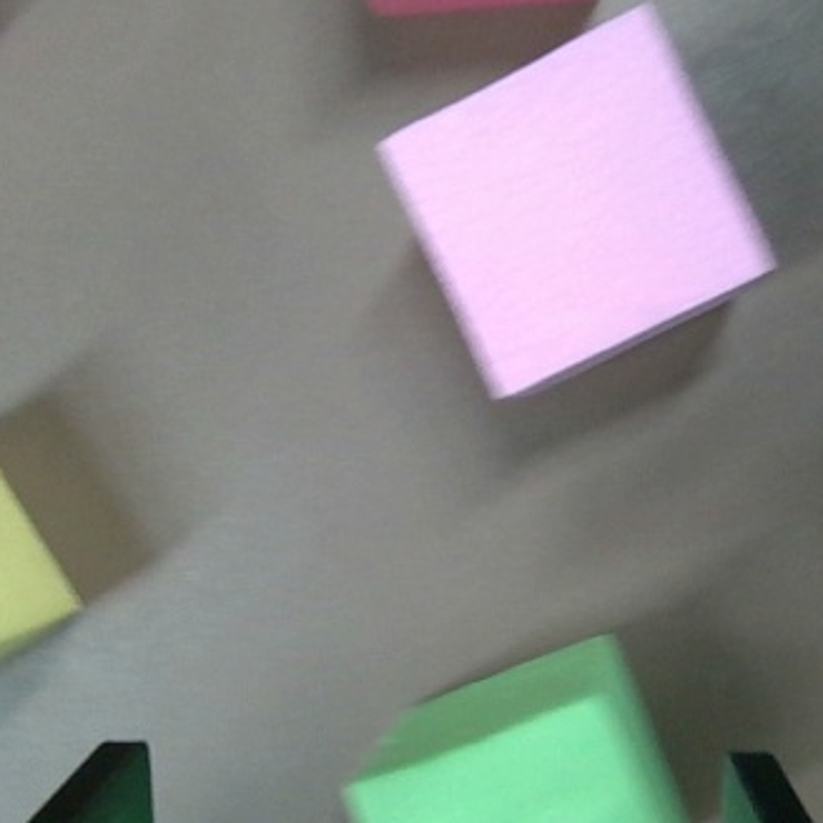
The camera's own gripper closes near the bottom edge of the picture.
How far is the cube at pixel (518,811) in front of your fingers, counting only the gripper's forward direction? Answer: About 41 millimeters along the axis.
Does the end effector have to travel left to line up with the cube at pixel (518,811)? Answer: no
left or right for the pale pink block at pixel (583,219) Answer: I'm going with right.
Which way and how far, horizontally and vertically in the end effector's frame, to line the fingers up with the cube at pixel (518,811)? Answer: Shift 14 millimeters right and 22 millimeters down.
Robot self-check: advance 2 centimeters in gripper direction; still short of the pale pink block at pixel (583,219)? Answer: yes
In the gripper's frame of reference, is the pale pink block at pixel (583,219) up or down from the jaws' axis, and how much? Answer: It's 102 millimeters up in the gripper's frame.
